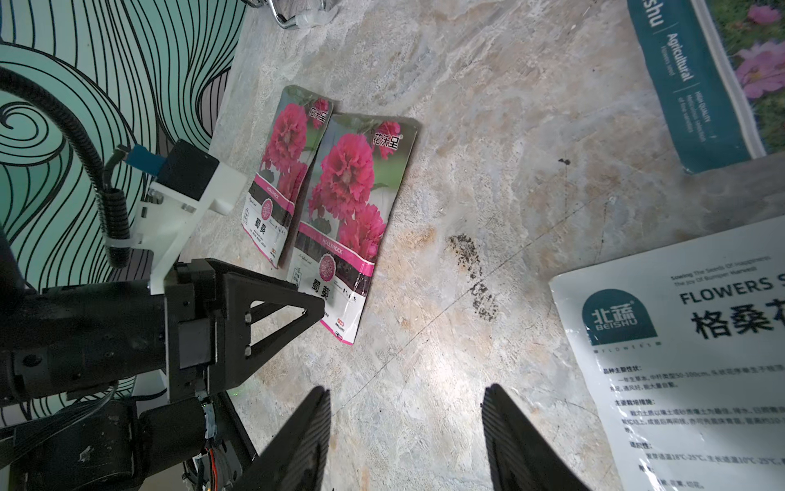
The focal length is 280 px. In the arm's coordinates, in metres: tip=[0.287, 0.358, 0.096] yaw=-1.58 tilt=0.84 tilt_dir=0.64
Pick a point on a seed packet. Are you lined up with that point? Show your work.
Seed packet: at (303, 111)
Going straight down, the gripper lands at: (483, 354)
Gap right in the image: about -0.179 m
Gap up in the image: about 0.212 m
Image right, in the arm's axes = (cos(yaw), sin(yaw)) = (cos(-1.58), sin(-1.58)) = (-0.009, -1.000)
Image up, in the arm's axes = (-sin(yaw), cos(yaw)) = (1.000, -0.009)
Move = gap right * image right + gap up * image up = -0.179 * (-0.009, -1.000) + 0.212 * (1.000, -0.009) = (0.214, 0.177) m
Goal = tip + move = (0.287, 0.358) + (0.214, 0.177) = (0.501, 0.535) m
Length of the move = sqrt(0.214^2 + 0.177^2) = 0.278 m
Lined up (within 0.02 m)? 0.278 >= 0.02, so no
